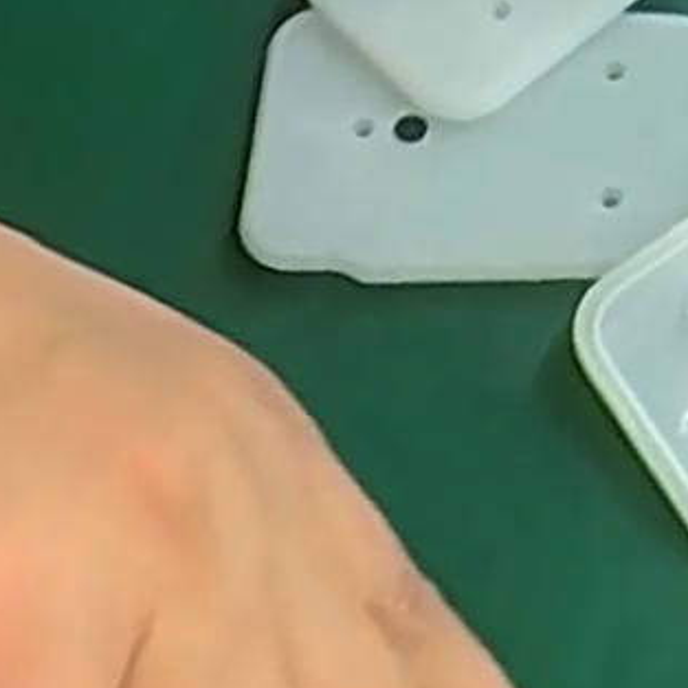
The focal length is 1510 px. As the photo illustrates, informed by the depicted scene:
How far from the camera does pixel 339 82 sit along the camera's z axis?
217 mm

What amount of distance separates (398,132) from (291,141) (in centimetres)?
1.6

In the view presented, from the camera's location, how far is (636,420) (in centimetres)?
19.1

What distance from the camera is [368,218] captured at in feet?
0.68

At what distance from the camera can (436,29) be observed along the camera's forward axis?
21.3cm

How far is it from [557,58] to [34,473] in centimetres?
10.1

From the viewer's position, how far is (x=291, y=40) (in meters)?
0.22

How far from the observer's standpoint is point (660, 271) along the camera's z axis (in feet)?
0.63

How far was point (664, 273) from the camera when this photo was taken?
0.19 metres

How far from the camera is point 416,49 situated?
0.702 ft

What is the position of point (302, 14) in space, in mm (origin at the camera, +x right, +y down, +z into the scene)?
(-6, -49, 221)

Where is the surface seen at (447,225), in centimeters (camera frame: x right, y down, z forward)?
(1.4, -1.6, 20.4)

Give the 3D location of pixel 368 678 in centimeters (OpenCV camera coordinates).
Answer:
(0.3, 3.5, 16.3)

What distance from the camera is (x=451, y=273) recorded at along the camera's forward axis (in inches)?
8.00
